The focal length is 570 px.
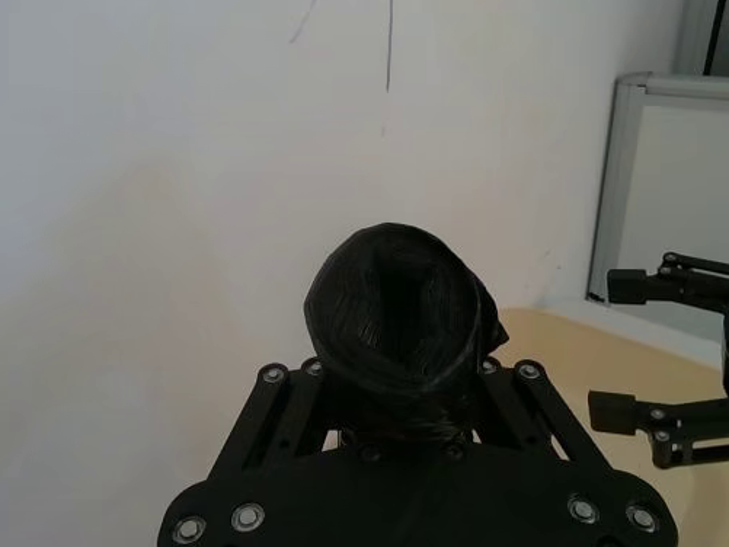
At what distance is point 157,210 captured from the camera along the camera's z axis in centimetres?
24.6

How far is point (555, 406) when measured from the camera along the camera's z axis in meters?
0.140

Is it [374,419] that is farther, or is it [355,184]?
[355,184]

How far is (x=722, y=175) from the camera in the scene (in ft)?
2.384

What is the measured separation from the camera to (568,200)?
0.725 meters

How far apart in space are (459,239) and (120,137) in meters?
0.324

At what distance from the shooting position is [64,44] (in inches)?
7.60

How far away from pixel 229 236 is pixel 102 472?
12.3 cm

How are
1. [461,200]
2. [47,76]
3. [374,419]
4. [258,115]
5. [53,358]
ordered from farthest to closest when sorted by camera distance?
[461,200] > [258,115] > [53,358] > [47,76] > [374,419]

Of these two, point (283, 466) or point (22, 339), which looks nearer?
point (283, 466)

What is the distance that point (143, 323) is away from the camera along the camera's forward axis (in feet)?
0.853

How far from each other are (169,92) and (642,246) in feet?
2.492

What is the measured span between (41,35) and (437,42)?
9.94 inches

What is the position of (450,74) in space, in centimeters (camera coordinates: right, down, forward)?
(6.0, -14.0, 40.0)

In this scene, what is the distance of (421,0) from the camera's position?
34.3 cm

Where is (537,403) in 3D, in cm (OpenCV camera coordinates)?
(4.3, 3.2, 14.1)

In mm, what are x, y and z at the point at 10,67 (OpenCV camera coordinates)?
(-112, -65, 183)

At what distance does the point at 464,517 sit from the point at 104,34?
0.196 m

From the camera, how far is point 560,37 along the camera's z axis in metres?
0.540

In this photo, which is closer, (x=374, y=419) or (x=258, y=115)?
(x=374, y=419)

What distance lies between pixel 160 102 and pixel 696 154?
0.727 m

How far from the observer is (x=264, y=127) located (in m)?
0.278

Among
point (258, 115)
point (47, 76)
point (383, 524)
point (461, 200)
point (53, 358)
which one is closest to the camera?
point (383, 524)
